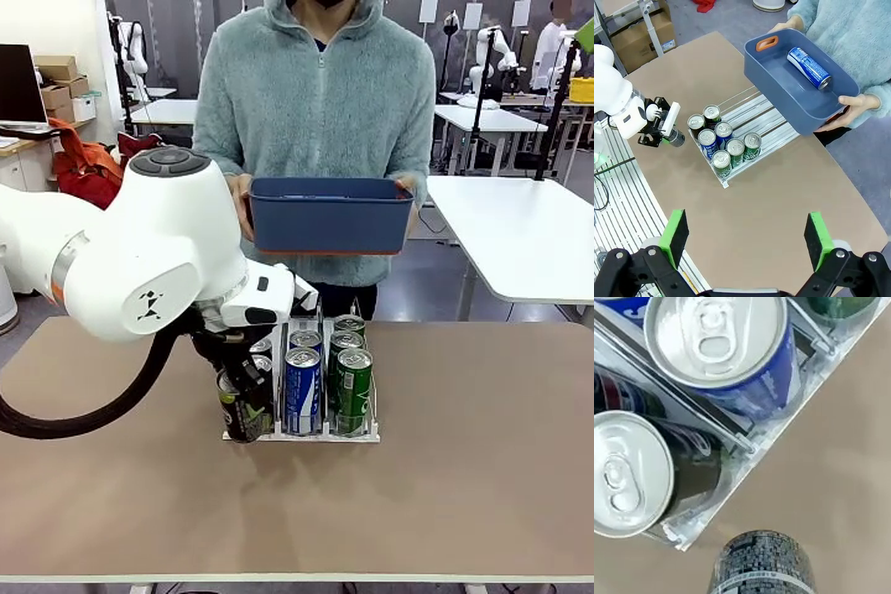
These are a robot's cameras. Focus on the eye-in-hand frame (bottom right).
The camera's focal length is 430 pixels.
Which object, point (784, 380) or point (693, 528), has more distance to the camera? Reply in plain English.
Answer: My answer is point (693, 528).
I want the depth gap: how far behind point (773, 542) is point (781, 434)? Answer in metres. Reply in plain English.
Answer: Approximately 0.105 meters.
Point (814, 529) is how far from the camera? Answer in metres. Reply in plain English.
Answer: It's 0.278 meters away.
dist point (616, 558) to point (784, 380)? Answer in metres. Reply in plain English.
Answer: Just about 0.195 meters.
How far does the camera sit from point (795, 402)? Answer in metres. Reply in plain English.
Answer: The depth is 0.273 meters.
